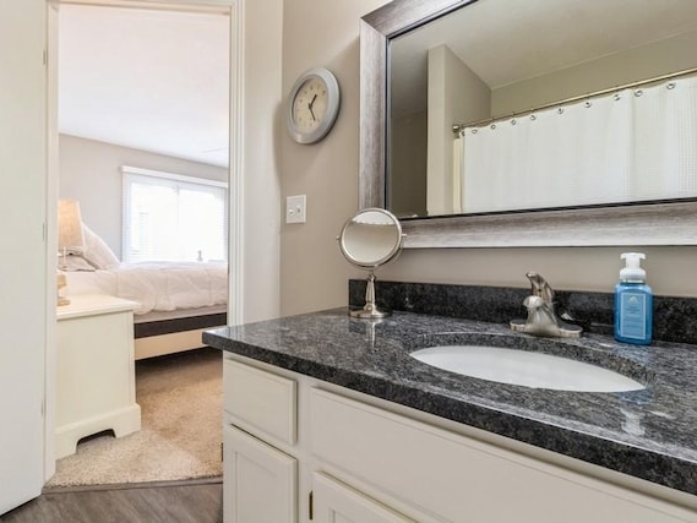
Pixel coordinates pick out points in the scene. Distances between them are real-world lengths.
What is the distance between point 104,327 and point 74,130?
3.32 m

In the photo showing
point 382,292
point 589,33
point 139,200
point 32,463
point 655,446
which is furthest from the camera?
point 139,200

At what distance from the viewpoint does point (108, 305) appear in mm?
1900

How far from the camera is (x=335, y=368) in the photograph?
23.9 inches

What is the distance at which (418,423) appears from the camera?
1.70ft

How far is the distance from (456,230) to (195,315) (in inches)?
96.4

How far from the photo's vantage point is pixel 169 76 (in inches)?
109

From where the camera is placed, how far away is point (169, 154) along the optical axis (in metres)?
5.12

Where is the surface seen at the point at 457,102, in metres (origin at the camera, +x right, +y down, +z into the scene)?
(0.31, -0.46, 1.07)

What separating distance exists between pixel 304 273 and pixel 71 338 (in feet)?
3.94

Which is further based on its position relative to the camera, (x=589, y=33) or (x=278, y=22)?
(x=278, y=22)

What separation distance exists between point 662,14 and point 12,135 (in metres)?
1.96

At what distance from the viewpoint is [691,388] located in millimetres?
502

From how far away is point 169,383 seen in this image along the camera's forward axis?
8.60ft

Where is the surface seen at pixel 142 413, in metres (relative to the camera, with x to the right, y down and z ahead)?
(-1.20, 0.88, 2.16)

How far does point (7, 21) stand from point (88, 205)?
142 inches

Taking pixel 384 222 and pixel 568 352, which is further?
pixel 384 222

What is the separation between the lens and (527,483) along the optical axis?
16.7 inches

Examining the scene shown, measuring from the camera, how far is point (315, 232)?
4.65ft

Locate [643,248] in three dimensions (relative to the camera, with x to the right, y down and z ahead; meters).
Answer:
(0.62, -0.03, 0.79)

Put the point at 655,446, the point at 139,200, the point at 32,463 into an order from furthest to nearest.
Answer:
the point at 139,200
the point at 32,463
the point at 655,446

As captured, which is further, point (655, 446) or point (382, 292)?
point (382, 292)

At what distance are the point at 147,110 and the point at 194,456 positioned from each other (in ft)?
10.2
